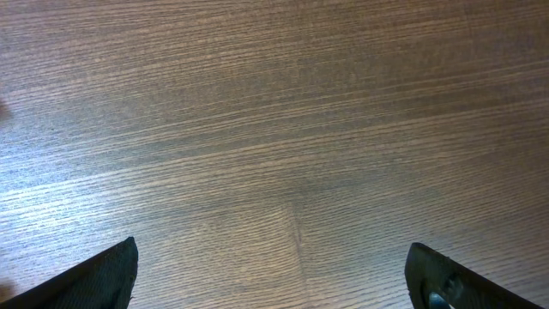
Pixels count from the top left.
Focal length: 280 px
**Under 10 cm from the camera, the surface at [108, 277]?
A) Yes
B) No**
A

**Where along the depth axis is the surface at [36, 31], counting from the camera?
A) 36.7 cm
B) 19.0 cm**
B

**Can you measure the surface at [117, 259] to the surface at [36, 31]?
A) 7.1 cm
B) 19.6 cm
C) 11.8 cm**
B

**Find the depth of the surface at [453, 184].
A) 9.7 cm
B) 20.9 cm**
B

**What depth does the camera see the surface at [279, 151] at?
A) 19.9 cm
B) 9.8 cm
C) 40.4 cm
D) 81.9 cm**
A

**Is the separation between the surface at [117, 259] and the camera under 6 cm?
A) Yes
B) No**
B

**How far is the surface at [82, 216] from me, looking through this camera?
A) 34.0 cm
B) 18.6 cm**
B

